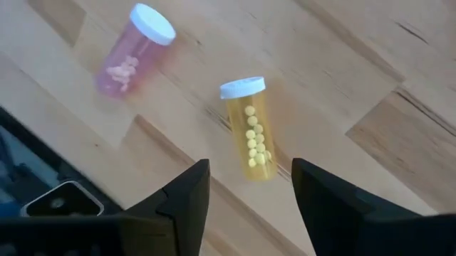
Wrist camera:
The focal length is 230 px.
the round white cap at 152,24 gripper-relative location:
0.057 m left, 0.066 m up and 0.051 m forward.
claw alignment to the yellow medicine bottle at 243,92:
0.004 m left and 0.028 m up.
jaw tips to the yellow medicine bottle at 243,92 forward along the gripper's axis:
0.038 m.
